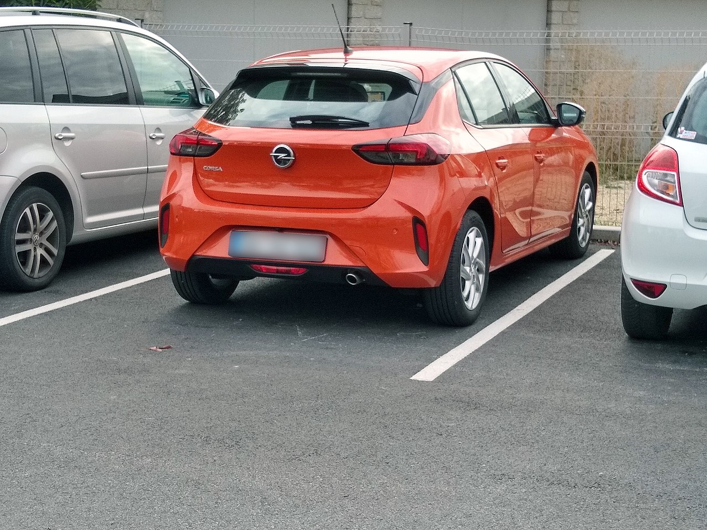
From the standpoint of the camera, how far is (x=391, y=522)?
342 cm

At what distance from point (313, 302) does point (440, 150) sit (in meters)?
1.56

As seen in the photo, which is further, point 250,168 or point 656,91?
point 656,91

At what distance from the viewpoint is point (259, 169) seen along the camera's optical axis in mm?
5746

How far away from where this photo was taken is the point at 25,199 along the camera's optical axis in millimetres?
6785

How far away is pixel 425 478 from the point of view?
12.4ft

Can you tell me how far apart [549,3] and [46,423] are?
50.6 ft

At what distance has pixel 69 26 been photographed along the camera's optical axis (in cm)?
742

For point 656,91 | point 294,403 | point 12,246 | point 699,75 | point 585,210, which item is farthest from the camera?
point 656,91

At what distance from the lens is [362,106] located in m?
5.75

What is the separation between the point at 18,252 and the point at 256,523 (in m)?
4.01

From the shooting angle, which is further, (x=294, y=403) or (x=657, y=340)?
(x=657, y=340)

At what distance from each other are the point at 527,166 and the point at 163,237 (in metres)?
2.38

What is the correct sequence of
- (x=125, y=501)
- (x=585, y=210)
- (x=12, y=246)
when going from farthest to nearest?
(x=585, y=210) → (x=12, y=246) → (x=125, y=501)

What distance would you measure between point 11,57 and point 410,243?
3.07 meters

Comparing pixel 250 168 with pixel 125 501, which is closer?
pixel 125 501

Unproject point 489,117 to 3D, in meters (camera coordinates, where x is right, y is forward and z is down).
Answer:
(0.84, 6.50, -0.91)

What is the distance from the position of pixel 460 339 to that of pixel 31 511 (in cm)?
289

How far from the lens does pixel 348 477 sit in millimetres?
3799

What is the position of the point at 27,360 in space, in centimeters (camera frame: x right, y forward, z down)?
(-165, 531, 49)

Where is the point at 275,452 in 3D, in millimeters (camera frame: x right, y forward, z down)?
(-300, 4043, 724)

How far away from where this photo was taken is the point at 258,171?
5.75 meters

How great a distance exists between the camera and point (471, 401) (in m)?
4.70
